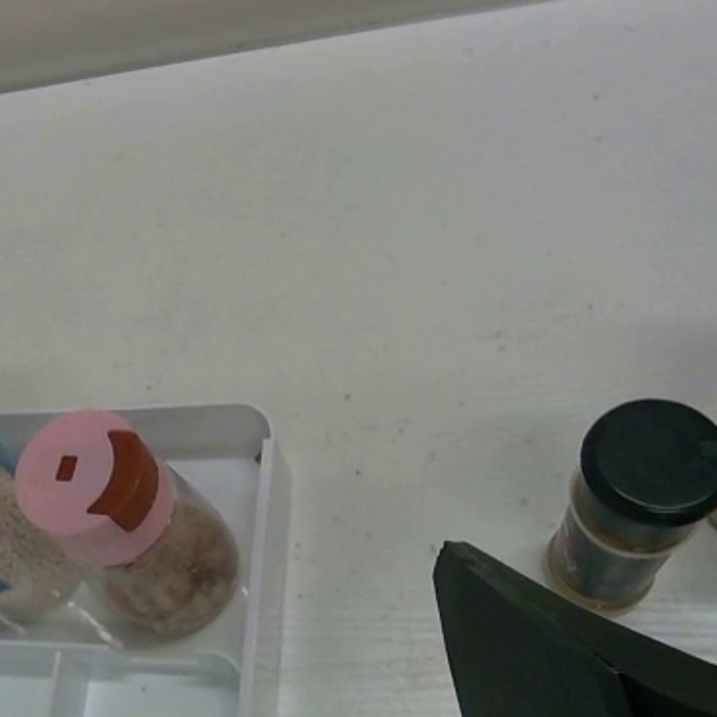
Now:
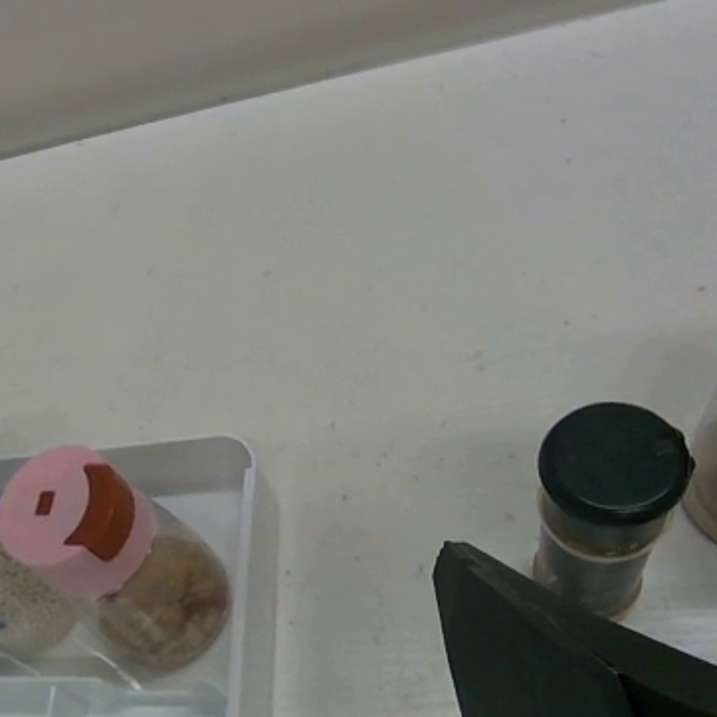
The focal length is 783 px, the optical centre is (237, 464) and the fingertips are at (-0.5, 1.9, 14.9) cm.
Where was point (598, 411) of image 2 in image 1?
[645, 408]
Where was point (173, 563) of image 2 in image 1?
[183, 530]
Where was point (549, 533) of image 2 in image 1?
[579, 524]
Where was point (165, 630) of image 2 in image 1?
[174, 599]
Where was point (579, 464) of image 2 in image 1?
[623, 460]
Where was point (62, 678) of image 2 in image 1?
[68, 644]
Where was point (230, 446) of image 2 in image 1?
[249, 415]
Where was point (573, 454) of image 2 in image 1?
[617, 450]
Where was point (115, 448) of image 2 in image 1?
[131, 410]
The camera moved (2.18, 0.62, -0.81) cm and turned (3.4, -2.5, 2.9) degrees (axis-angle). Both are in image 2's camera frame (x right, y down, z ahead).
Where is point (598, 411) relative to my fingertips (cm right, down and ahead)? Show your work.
Match in image 1: (645, 408)
Lens distortion: small
Corrected for the turn = (645, 408) rotated by (-3.4, 2.5, -2.9) degrees = (686, 432)
Shift in x = 686 - 598 = 88 px
Pixels from centre = 686 - 237 = 449 px
Depth = (focal length × move right - pixels from centre × move ahead) / shift = (783 × 2.18 - 449 × (-0.81)) / 88 = (1706.94 - (-363.69)) / 88 = 2070.63 / 88 = 23.5 cm
Right of the camera ≈ 11.0 cm
Down from the camera ≈ -1.6 cm
From the fingertips = (right, down, depth) - fingertips = (11.0, -1.6, 23.5) - (-0.5, 1.9, 14.9) = (11.5, -3.5, 8.6) cm
Between the fingers? no
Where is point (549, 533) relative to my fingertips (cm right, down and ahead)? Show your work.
Match in image 1: (579, 524)
Lens distortion: small
Corrected for the turn = (579, 524) rotated by (-3.4, 2.5, -2.9) degrees = (627, 554)
Shift in x = 627 - 549 = 78 px
Pixels from centre = 627 - 237 = 390 px
Depth = (focal length × move right - pixels from centre × move ahead) / shift = (783 × 2.18 - 390 × (-0.81)) / 78 = (1706.94 - (-315.9)) / 78 = 2022.84 / 78 = 25.9 cm
Right of the camera = (x - centre x) × depth / focal length = (549 - 237) × 25.9 / 783 = 10.3 cm
Down from the camera = (y - centre y) × depth / focal length = (533 - 464) × 25.9 / 783 = 2.3 cm
From the fingertips = (right, down, depth) - fingertips = (10.3, 2.3, 25.9) - (-0.5, 1.9, 14.9) = (10.8, 0.4, 11.0) cm
Between the fingers? no
